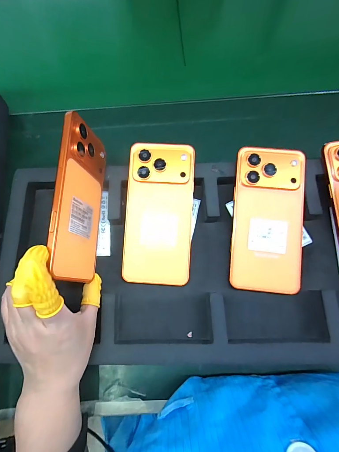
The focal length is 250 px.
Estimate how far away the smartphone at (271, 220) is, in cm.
27.8
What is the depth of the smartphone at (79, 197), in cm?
25.1
